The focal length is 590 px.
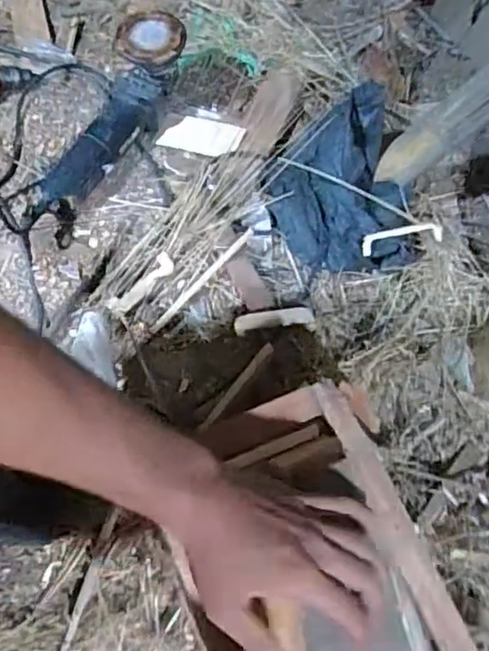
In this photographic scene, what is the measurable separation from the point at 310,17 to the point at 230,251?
0.460 meters

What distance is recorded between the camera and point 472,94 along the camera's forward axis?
63.6 centimetres

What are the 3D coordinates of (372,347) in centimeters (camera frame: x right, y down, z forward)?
(14.7, 2.5, 68.3)

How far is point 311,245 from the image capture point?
2.501 feet

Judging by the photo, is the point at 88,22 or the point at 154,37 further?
the point at 88,22

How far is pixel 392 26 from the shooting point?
0.937m

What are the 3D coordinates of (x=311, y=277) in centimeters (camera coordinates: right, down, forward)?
(8.5, -6.2, 75.2)

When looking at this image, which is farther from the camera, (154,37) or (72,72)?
(72,72)

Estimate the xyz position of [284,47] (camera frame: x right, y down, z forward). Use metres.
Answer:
(0.057, -0.404, 0.837)

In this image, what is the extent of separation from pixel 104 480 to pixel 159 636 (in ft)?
1.168

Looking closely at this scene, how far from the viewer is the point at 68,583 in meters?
0.632

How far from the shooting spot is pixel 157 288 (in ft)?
2.404

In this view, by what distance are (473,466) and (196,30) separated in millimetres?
714

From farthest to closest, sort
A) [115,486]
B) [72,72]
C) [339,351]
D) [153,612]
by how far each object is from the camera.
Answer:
1. [72,72]
2. [339,351]
3. [153,612]
4. [115,486]

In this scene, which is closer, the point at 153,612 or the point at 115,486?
the point at 115,486

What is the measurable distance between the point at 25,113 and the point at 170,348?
41.6 cm

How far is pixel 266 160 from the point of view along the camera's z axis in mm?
766

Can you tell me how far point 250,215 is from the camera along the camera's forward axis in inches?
30.52

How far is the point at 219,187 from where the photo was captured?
0.773 m

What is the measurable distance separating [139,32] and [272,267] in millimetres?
345

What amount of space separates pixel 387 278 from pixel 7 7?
72.4cm

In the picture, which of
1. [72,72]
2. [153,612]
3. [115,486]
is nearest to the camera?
[115,486]

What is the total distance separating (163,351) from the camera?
2.376 feet
